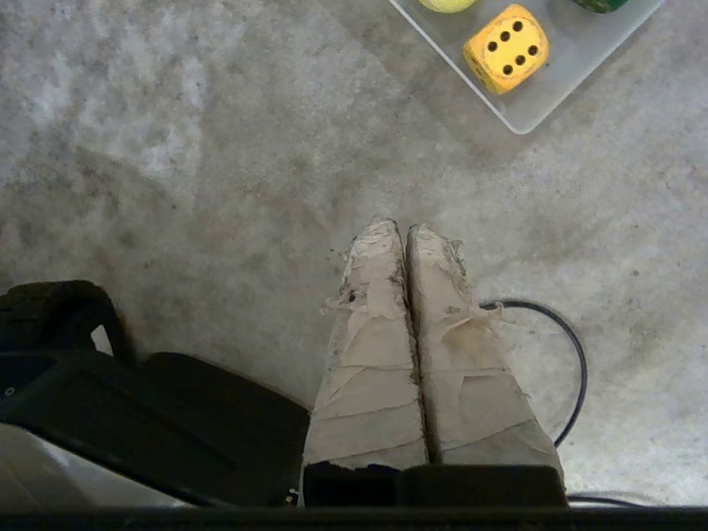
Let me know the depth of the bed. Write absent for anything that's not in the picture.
absent
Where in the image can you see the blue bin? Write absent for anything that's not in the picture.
absent
In the actual world, the point at (105, 236) is how far from the point at (191, 312)?
11.5 cm
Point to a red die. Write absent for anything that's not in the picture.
absent
Of the two, the yellow die and the point at (703, 466), which is closest to the camera? Write absent for anything that's not in the picture.
the yellow die
